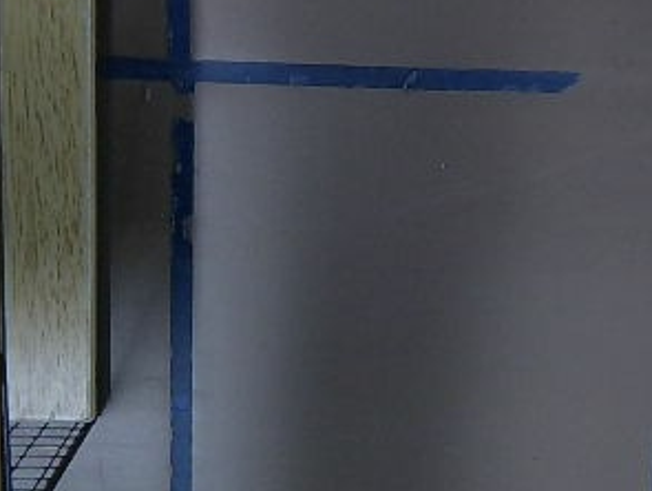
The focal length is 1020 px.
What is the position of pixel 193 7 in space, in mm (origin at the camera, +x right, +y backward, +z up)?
(-60, -470, 108)

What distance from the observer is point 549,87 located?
0.48 meters

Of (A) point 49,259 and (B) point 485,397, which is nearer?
(A) point 49,259

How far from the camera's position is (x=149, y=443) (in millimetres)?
499

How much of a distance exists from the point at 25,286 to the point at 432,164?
7.62 inches

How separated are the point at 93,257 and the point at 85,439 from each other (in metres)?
0.09

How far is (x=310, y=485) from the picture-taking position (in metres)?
0.51

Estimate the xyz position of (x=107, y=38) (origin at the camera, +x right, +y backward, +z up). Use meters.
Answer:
(-0.098, -0.470, 0.093)

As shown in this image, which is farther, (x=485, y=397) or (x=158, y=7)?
(x=485, y=397)

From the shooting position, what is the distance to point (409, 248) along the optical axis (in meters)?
0.49

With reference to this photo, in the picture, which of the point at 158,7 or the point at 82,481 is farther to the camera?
the point at 82,481

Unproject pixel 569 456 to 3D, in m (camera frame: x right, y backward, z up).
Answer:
(0.123, -0.508, -0.107)

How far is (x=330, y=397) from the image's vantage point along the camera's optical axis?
1.637 feet

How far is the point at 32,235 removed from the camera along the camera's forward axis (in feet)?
1.54

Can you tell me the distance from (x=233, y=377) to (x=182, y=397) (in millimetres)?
26

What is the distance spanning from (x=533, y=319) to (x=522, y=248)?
36 millimetres

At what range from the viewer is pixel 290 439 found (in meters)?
0.50

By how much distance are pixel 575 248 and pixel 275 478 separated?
18.5 centimetres

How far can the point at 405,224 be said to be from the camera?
1.601 ft

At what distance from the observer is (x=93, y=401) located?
1.593 feet

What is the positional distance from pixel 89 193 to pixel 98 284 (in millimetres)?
44
